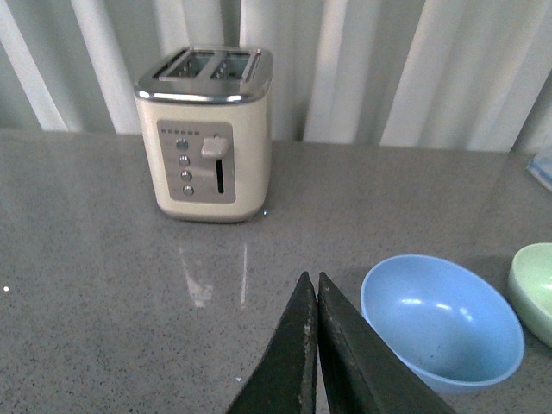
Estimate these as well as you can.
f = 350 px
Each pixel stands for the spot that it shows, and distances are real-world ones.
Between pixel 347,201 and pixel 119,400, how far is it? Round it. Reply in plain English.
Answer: roughly 38 centimetres
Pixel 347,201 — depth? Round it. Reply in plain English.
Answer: Its depth is about 53 centimetres.
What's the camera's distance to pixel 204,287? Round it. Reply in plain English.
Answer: Its depth is about 38 centimetres.
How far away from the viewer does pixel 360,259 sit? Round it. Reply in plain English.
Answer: I'd estimate 42 centimetres.
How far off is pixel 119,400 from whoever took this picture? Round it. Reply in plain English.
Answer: Pixel 119,400 sits about 28 centimetres away.
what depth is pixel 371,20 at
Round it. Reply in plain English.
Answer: 54 centimetres from the camera.
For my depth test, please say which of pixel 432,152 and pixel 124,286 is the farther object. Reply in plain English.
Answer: Pixel 432,152, by depth.
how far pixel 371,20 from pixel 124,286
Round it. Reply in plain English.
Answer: 52 centimetres or so.
